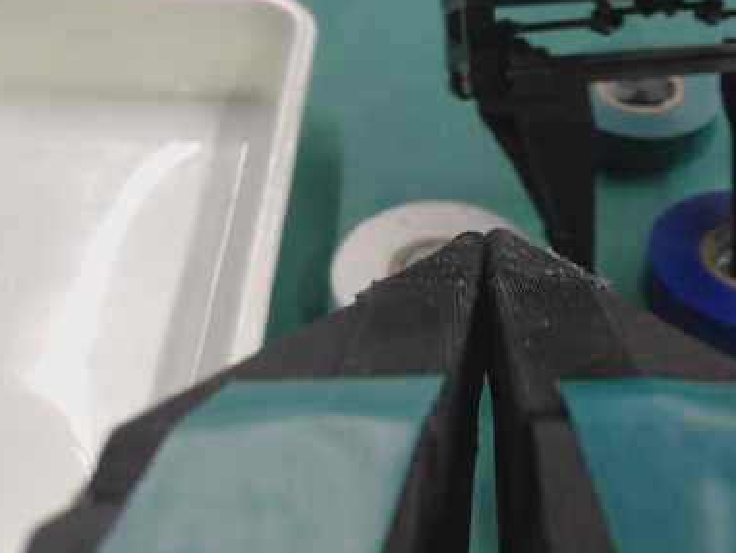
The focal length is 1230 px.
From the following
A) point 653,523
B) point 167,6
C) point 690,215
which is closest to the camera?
point 653,523

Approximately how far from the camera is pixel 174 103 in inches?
20.61

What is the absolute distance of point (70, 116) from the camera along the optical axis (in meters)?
0.52

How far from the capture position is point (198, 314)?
17.06 inches

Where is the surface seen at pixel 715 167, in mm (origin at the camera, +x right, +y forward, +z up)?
(142, 493, 44)

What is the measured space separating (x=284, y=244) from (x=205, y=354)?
0.203ft

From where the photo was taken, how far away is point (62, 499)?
377 millimetres

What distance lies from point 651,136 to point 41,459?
258 millimetres

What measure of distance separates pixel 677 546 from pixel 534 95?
1.005ft

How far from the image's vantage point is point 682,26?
56.9 centimetres

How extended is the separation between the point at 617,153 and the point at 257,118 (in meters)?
0.15

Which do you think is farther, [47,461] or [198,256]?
[198,256]

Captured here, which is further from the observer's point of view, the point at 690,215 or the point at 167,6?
the point at 167,6

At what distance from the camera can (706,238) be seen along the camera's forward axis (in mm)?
432

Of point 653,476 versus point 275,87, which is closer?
point 653,476

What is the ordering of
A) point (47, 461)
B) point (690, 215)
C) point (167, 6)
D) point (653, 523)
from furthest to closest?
point (167, 6), point (690, 215), point (47, 461), point (653, 523)

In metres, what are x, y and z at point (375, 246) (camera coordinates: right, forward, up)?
(0.003, 0.436, 0.011)

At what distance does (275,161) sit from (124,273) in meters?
0.07

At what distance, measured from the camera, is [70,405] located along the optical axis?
0.40 m

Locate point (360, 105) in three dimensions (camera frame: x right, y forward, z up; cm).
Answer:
(-0.3, 52.4, 7.3)

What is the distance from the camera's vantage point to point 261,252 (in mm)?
395

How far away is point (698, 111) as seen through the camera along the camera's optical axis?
1.618 feet

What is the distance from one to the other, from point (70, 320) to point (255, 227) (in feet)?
0.25
